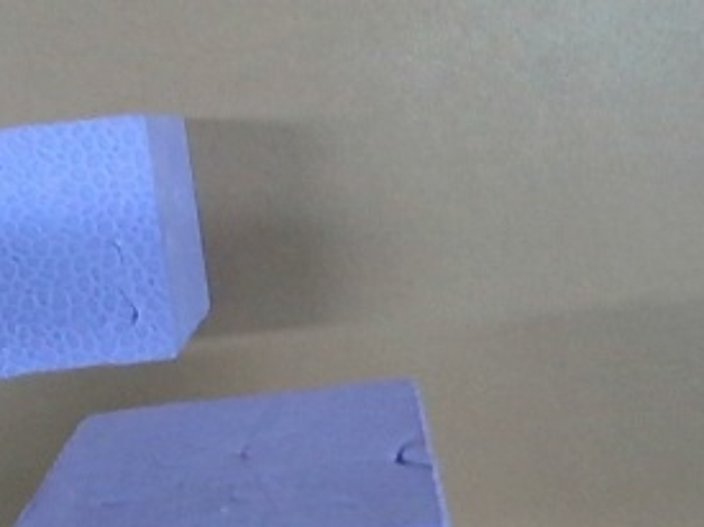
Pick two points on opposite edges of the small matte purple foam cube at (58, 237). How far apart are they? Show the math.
Real span ≈ 5.9 cm
Edges: (45, 126), (74, 367)
Span in pixels = √((74 - 45)² + (367 - 126)²) = 243 px
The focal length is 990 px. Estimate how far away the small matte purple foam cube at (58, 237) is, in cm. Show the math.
Depth = focal length × real span / span in pixels = 990 × 5.9 / 243 = 24.0 cm
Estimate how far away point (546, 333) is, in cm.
30.7
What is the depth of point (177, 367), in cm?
30.9
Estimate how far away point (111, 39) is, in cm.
29.3
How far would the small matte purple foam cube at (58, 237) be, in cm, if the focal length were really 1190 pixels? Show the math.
Depth = focal length × real span / span in pixels = 1190 × 5.9 / 243 = 28.9 cm
